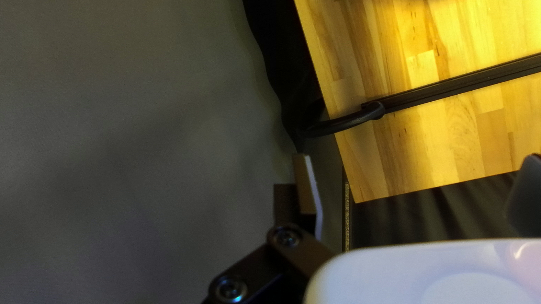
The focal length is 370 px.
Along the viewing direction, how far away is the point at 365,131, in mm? The distance from the camera to the point at 365,131 comes out to 510 mm.
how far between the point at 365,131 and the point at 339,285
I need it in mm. In the real scene, the point at 365,131 and the point at 339,285 are separated by 456 mm, point to point.
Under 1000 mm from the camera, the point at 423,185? Yep
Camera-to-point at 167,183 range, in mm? Measured from the camera, the point at 167,183 is 312 mm away.
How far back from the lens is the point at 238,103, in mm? From where the picture was taken, the point at 238,103 is about 435 mm away.
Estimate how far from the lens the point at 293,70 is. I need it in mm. The depth at the point at 293,70 is 490 mm.
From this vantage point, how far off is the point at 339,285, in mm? The camera is separated from the point at 339,285 by 72 mm.
